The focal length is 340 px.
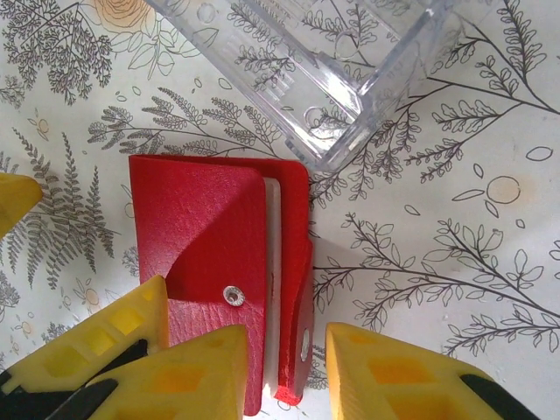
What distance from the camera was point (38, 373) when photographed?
0.331 ft

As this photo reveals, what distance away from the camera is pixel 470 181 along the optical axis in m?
0.109

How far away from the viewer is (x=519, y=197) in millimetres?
105

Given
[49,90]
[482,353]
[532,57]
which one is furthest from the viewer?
[49,90]

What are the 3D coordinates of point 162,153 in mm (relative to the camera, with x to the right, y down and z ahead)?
(-55, -26, 157)

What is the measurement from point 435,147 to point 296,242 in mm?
60

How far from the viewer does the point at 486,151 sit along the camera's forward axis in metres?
0.106

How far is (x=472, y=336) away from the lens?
118 mm

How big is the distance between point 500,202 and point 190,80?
0.410 ft

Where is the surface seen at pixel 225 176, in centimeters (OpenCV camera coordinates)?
(-2.2, -1.3, 12.9)

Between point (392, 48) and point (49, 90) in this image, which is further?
point (49, 90)

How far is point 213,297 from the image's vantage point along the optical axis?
143 mm

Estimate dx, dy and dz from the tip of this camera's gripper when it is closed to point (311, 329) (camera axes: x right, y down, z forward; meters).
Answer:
(0.011, 0.014, 0.048)

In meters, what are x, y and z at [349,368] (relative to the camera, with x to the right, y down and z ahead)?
(0.013, 0.031, 0.067)

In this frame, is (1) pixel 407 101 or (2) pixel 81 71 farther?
(2) pixel 81 71

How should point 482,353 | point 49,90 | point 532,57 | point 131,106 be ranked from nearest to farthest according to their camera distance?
point 532,57, point 482,353, point 131,106, point 49,90

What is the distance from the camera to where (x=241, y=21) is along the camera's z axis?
129mm

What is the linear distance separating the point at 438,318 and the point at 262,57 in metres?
0.116

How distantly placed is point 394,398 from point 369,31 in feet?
0.350

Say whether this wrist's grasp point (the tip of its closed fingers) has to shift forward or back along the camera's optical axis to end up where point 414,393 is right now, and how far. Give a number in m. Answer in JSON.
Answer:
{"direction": "back", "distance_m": 0.034}

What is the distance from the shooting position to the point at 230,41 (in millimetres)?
133

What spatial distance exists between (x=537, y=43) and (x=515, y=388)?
0.361 ft

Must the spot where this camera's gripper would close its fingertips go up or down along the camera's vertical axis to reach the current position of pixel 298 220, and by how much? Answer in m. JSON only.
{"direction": "up", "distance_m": 0.031}

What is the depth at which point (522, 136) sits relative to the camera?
101 millimetres

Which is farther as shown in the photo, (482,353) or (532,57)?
(482,353)

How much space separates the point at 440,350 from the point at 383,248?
0.042m

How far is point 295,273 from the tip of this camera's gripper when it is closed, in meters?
0.042
